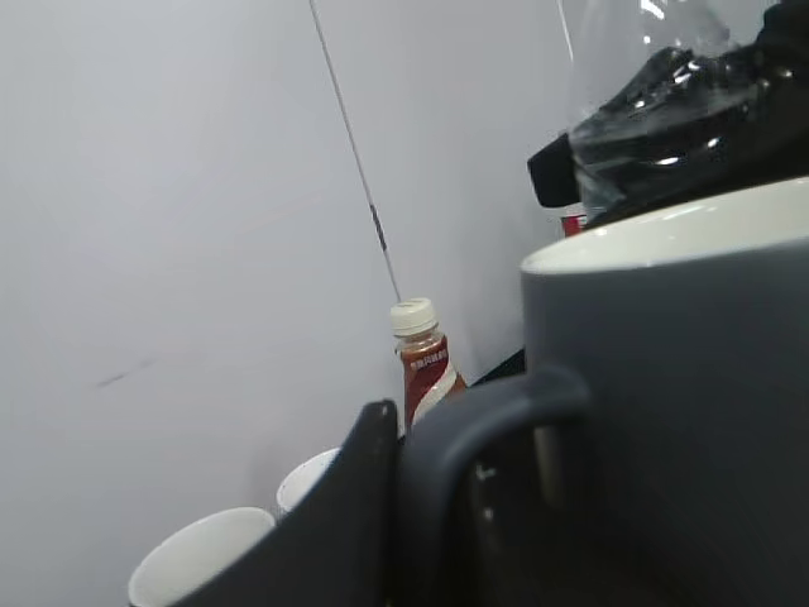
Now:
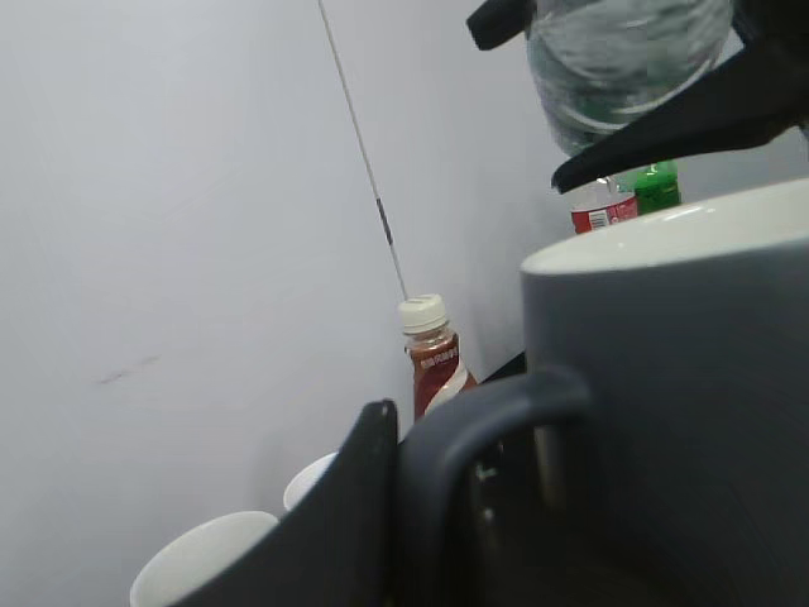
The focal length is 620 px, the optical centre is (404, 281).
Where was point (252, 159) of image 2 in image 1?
[247, 167]
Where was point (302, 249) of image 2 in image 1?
[297, 255]
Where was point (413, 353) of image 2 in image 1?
[404, 355]
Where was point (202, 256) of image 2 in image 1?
[199, 261]
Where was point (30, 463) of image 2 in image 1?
[32, 463]
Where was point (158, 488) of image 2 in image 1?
[156, 488]
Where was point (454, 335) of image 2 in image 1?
[443, 338]
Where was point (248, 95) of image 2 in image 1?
[244, 105]
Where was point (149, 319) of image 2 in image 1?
[147, 323]
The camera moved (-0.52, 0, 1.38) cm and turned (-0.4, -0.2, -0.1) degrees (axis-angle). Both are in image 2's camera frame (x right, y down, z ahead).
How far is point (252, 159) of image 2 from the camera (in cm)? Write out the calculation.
Same point in image 1: (247, 167)
Lens distortion: small
With the camera's turn undone = (247, 167) rotated by (0.4, 0.2, 0.1) degrees = (249, 162)
Disparity in x = 249 - 252 = -3 px, too small to triangulate
Depth by eye ~ 51.8 cm
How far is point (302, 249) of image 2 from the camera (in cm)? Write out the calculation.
Same point in image 1: (297, 255)
Lens distortion: small
With the camera's turn undone = (297, 255) rotated by (0.4, 0.2, 0.1) degrees = (299, 250)
Disparity in x = 299 - 302 = -3 px, too small to triangulate
Depth by eye ~ 54.5 cm
